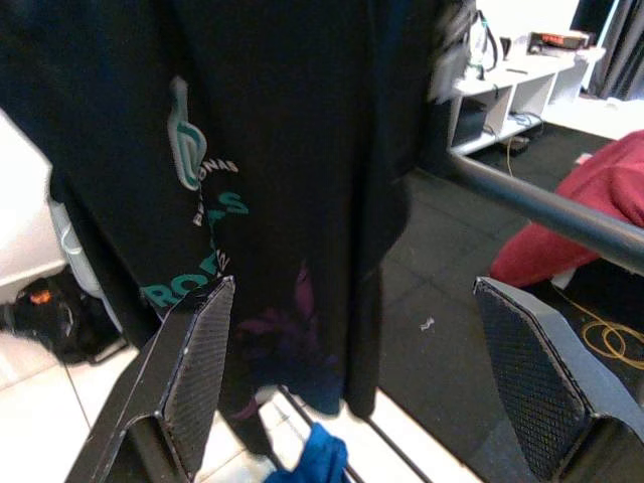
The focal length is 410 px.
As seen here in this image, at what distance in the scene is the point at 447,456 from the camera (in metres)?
0.919

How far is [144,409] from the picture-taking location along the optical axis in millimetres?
69

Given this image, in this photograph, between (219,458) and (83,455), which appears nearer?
(83,455)

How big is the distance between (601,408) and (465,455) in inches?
39.98

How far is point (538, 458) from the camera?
7.9cm

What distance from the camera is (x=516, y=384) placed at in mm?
88

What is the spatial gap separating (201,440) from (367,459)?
95.7 centimetres

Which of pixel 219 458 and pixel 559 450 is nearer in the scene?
pixel 559 450

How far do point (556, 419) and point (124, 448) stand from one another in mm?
75

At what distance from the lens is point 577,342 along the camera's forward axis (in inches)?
3.15

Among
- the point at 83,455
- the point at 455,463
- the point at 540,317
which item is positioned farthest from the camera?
the point at 455,463

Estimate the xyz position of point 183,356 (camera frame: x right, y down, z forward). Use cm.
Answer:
(-2.7, 2.4, 7.9)

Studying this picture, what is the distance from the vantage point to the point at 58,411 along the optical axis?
100.6 centimetres

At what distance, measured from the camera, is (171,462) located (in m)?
0.072

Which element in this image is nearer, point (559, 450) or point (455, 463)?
point (559, 450)

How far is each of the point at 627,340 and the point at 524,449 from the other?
4.612ft

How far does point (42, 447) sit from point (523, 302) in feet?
3.881

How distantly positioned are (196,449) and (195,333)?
0.074ft

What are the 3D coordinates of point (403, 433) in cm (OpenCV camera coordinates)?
(19.5, 47.3, 96.1)

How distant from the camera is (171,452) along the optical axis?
0.235ft

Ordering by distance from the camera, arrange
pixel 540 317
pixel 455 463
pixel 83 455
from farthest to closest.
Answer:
pixel 455 463
pixel 540 317
pixel 83 455

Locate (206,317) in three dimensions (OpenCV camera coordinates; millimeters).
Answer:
(-25, 18, 89)

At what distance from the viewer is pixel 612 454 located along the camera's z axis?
0.221 feet
